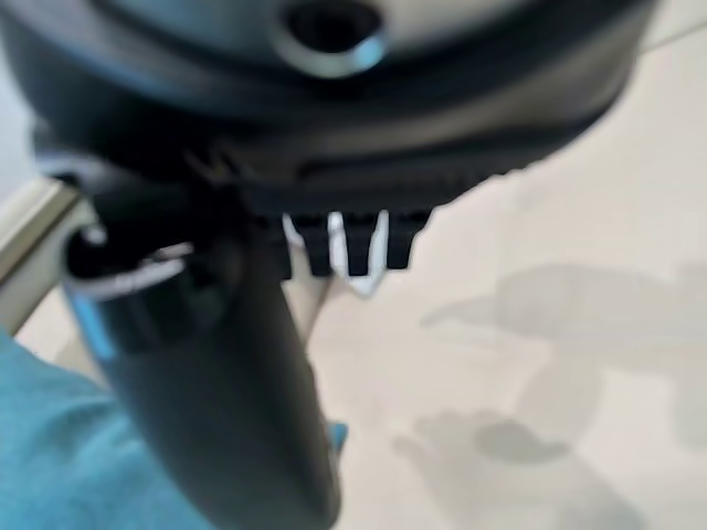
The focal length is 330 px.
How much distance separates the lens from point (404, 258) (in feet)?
0.490

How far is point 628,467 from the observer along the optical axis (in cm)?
19.1

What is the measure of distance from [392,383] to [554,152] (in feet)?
1.013

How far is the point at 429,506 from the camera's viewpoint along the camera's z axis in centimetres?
25.4

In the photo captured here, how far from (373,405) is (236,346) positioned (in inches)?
12.05

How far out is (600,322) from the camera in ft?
0.791

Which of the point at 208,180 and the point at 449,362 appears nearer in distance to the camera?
the point at 208,180

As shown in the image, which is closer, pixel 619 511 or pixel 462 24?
pixel 462 24

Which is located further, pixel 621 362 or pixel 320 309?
pixel 320 309

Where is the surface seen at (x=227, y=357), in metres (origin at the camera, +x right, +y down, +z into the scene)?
(-0.024, 0.015, 0.063)

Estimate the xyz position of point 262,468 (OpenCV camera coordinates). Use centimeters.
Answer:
(-2.2, 4.6, 8.0)

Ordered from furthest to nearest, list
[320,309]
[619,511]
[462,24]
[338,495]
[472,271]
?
[320,309]
[472,271]
[619,511]
[338,495]
[462,24]

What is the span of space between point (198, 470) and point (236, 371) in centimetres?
2.9

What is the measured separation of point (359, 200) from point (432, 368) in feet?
0.911

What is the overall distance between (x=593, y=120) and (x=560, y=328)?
243 mm

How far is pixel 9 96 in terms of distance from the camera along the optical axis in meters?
0.586

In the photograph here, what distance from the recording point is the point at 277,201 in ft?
0.223

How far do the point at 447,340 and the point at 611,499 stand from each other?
0.159 m

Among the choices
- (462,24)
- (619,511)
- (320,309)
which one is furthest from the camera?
(320,309)

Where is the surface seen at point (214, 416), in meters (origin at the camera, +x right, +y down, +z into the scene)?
(-0.028, 0.028, 0.067)

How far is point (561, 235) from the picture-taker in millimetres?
300

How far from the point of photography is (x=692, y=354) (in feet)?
0.647

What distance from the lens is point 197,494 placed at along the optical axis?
3.15 inches
